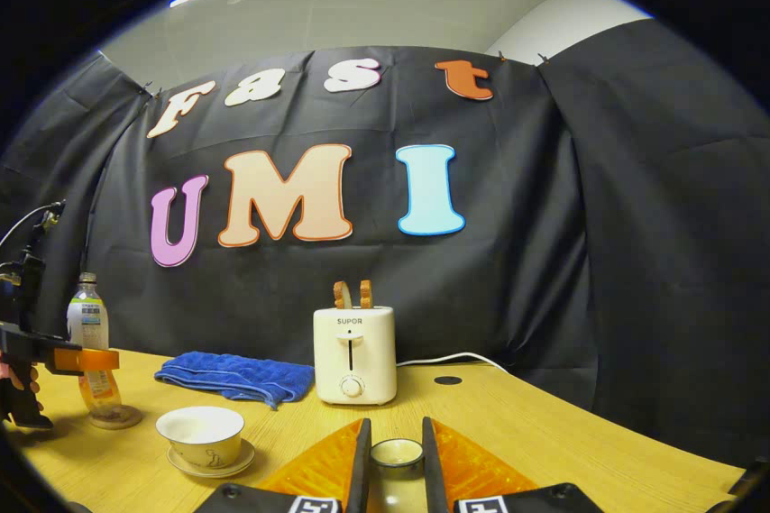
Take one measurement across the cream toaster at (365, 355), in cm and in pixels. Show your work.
Real size ≈ 12.9 cm
Opposite edges: (314, 357), (394, 355)
Size in the image = √((394 - 314)² + (357 - 355)²) = 80 px
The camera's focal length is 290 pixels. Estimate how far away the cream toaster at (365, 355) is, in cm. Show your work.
Depth = focal length · real size / size in the image = 290 · 12.9 / 80 = 46.8 cm
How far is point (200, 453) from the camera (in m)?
0.170
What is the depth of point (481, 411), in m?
0.395
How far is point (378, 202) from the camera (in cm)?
73.7
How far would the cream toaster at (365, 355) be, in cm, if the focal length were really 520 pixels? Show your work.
Depth = focal length · real size / size in the image = 520 · 12.9 / 80 = 83.8 cm
